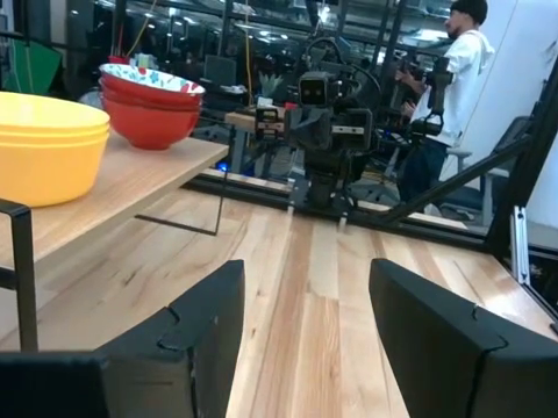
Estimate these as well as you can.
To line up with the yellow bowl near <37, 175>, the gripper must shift left.
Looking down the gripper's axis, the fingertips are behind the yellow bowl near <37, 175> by 5.2 in.
